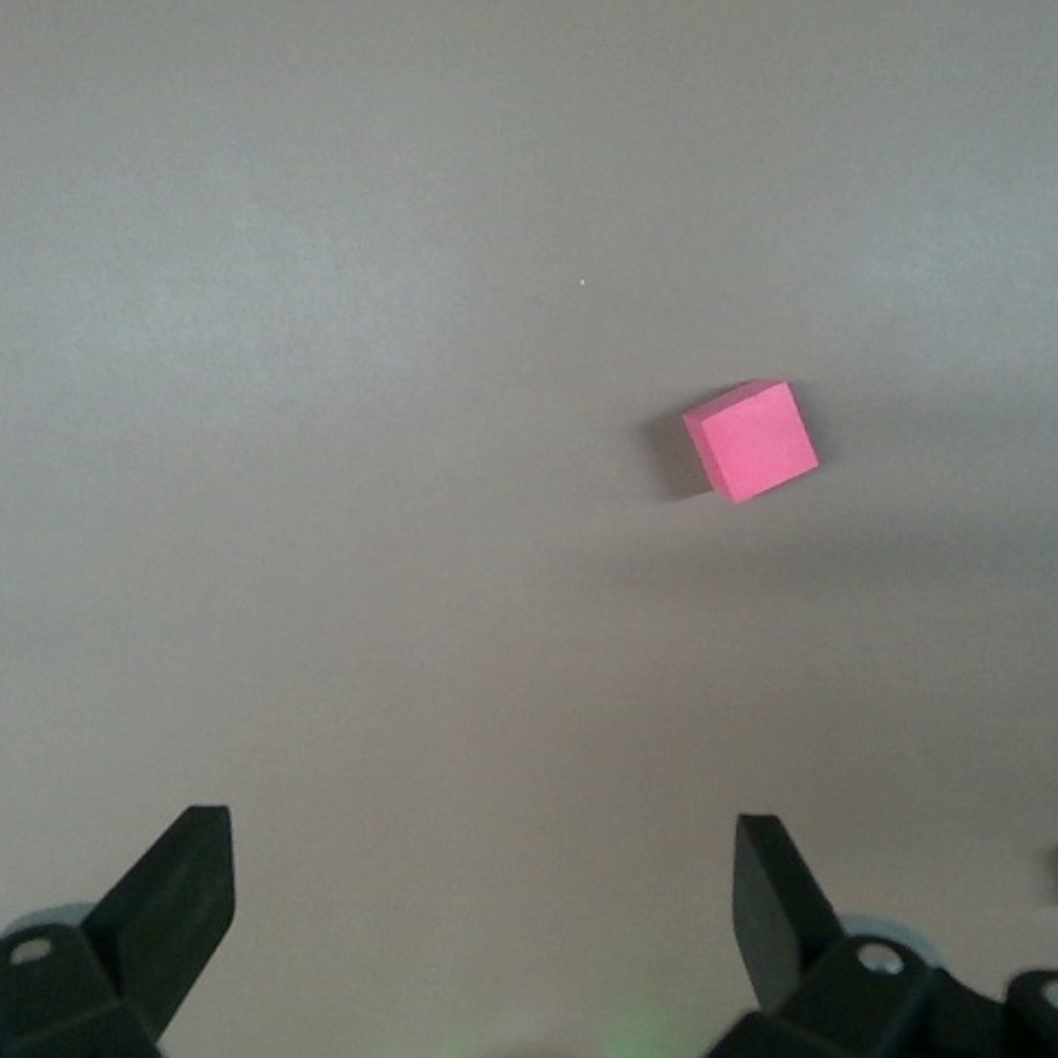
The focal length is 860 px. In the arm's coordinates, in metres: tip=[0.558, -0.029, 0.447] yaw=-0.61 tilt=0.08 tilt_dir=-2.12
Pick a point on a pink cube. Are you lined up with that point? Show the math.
Pink cube: pixel (754, 446)
Spot straight below the gripper: (520, 520)
Gap right in the picture ≈ 0.150 m
Gap up in the picture ≈ 0.054 m
Picture right, in the arm's axes = (cos(yaw), sin(yaw)) = (cos(-0.61), sin(-0.61)) = (0.820, -0.573)
Picture up, in the arm's axes = (-sin(yaw), cos(yaw)) = (0.573, 0.820)
Move = gap right × picture right + gap up × picture up = 0.150 × (0.820, -0.573) + 0.054 × (0.573, 0.820) = (0.154, -0.042) m
Goal = tip + move = (0.558, -0.029) + (0.154, -0.042) = (0.712, -0.071) m
Distance to move = √(0.154² + (-0.042)²) = 0.160 m
Lined up (within 0.02 m)? 0.160 ≥ 0.02, so no
